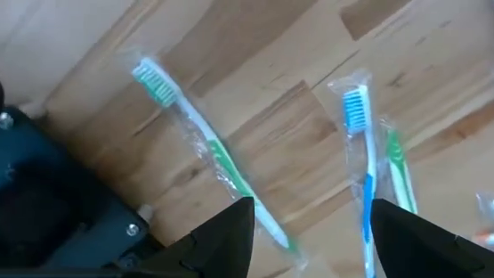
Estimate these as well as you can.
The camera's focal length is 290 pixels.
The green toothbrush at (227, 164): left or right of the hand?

left

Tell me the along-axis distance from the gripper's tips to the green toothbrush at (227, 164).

10.4 centimeters

